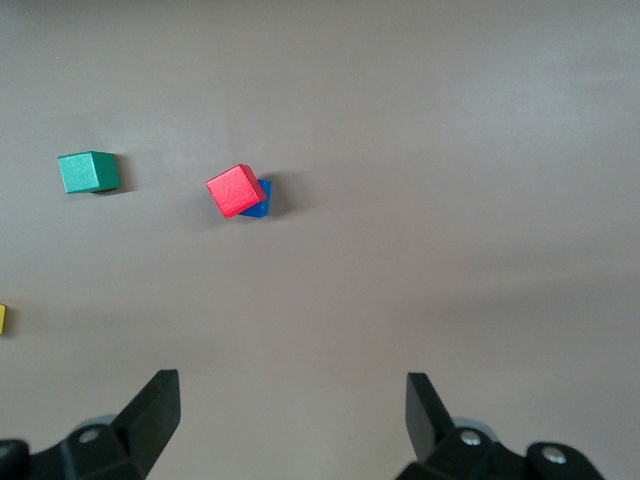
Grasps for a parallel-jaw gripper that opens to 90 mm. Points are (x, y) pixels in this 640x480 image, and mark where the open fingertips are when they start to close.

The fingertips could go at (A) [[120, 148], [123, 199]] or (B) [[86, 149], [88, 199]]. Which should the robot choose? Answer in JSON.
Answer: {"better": "B", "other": "slips"}

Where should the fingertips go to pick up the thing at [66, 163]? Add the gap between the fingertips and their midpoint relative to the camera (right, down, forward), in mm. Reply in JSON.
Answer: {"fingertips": [[85, 144], [101, 200]], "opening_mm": 79, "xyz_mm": [-322, -96, 540]}

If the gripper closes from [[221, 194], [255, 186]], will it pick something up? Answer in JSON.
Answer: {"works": false, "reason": "too_narrow"}

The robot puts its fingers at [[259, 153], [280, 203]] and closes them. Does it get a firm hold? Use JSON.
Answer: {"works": false, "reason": "misses"}

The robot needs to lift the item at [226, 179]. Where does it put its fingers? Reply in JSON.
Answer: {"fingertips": [[230, 222], [244, 158]]}

